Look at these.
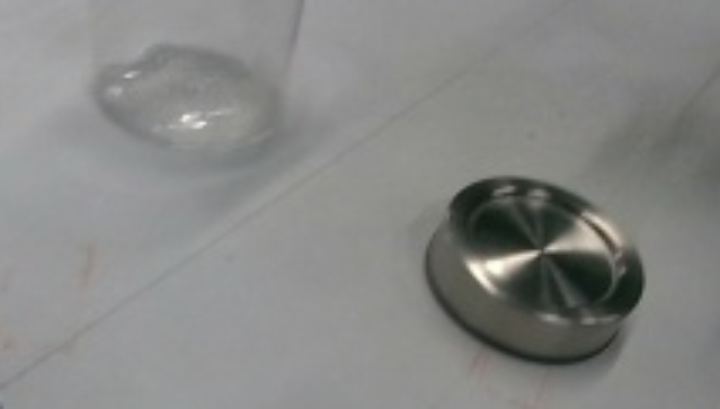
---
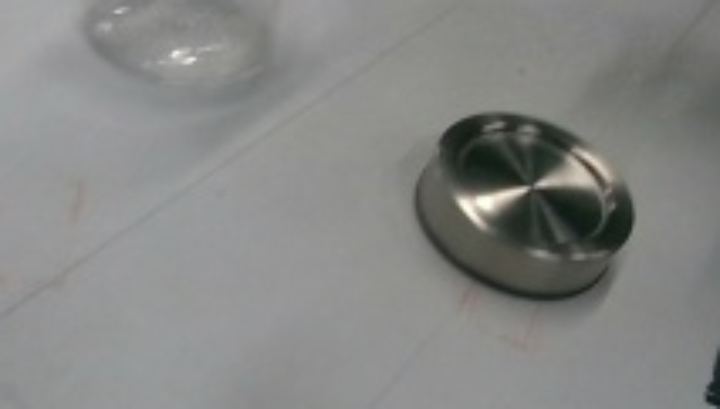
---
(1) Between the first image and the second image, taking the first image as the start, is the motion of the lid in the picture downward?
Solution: no
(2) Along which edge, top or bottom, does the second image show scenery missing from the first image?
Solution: bottom
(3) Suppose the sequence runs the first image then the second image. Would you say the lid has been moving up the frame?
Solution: yes
